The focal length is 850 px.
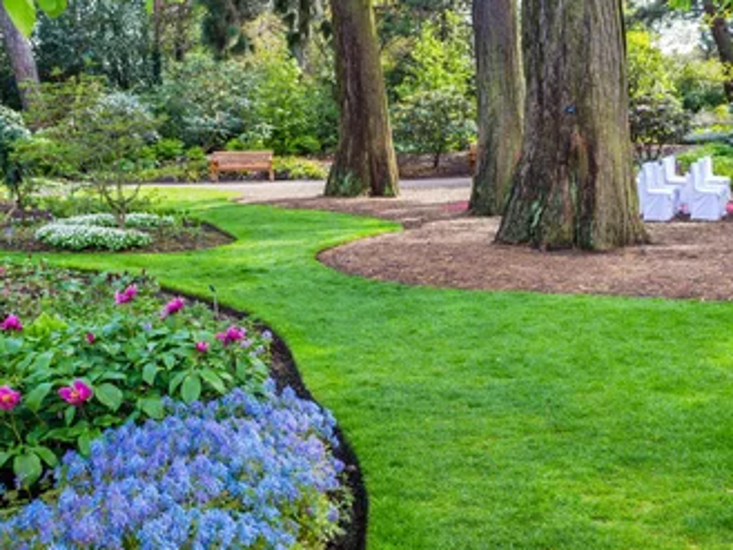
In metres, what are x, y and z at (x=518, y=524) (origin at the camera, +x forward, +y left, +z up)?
(3.06, -0.56, -0.92)

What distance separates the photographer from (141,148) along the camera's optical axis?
35.3ft

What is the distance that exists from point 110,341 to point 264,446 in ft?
3.28

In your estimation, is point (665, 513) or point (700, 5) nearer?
point (665, 513)

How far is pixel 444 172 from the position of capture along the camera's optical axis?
22664mm

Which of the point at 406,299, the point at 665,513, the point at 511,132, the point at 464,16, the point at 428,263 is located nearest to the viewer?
the point at 665,513

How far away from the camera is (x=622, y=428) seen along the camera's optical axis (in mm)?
3911

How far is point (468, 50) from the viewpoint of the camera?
26147mm

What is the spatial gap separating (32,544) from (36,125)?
39.3 ft

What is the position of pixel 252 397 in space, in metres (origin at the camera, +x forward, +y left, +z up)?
(3.38, 0.45, -0.49)

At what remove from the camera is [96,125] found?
1012cm

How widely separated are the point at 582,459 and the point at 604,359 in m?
1.49

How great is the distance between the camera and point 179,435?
286cm

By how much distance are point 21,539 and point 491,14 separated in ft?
37.6

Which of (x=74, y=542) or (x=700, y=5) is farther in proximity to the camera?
(x=700, y=5)

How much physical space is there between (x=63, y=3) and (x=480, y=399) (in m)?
3.18

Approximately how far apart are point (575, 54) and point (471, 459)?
5728 mm

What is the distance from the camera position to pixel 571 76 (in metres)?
8.30

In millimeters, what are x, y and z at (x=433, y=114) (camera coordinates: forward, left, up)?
(22751, -1820, 4303)

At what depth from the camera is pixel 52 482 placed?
123 inches

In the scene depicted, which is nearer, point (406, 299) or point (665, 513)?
point (665, 513)

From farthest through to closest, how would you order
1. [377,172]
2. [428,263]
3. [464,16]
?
[464,16] → [377,172] → [428,263]

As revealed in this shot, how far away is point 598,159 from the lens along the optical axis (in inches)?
328
